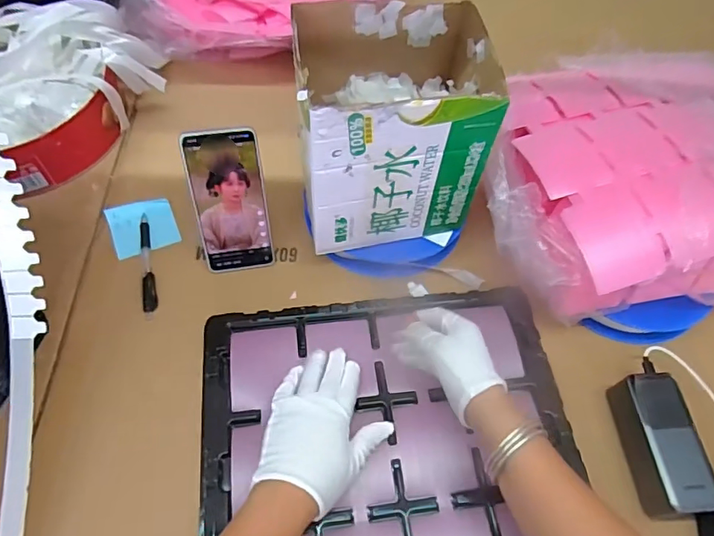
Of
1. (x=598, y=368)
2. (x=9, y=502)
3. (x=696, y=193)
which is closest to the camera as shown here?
(x=9, y=502)

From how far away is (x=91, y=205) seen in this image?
0.635 metres

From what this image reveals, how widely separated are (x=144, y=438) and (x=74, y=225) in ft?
0.927

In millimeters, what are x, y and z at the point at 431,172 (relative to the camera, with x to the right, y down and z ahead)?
(75, -96, 502)

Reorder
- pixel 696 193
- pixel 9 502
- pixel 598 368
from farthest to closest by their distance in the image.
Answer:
pixel 598 368
pixel 696 193
pixel 9 502

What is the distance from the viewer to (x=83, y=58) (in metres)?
0.686

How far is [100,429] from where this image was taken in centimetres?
48.8

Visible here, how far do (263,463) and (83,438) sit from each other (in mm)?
183

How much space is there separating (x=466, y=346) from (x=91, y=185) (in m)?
0.514

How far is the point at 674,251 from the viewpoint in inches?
18.11

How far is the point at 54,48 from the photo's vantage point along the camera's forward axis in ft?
2.250

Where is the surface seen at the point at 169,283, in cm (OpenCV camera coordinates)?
(-21.8, 1.8, 58.6)

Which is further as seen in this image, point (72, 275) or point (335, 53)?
point (72, 275)

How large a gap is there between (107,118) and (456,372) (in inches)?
21.57

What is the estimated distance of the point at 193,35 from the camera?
2.382 feet

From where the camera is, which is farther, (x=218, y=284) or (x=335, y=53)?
(x=218, y=284)

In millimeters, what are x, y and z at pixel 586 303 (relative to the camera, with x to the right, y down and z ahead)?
(248, 38, 538)

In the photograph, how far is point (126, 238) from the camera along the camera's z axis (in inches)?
24.15

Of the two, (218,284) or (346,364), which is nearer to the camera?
(346,364)

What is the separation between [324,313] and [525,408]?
0.787ft

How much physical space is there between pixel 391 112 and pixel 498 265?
0.831 ft

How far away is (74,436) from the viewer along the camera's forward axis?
0.480m

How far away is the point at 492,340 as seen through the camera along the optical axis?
1.838ft
